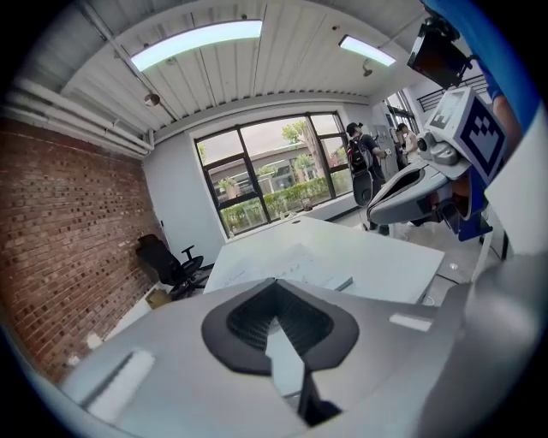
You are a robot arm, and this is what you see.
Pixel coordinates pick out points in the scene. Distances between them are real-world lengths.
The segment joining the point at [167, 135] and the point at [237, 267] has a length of 2.9 metres.
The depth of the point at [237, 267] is 0.5 metres.
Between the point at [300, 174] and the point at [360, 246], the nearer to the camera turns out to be the point at [360, 246].
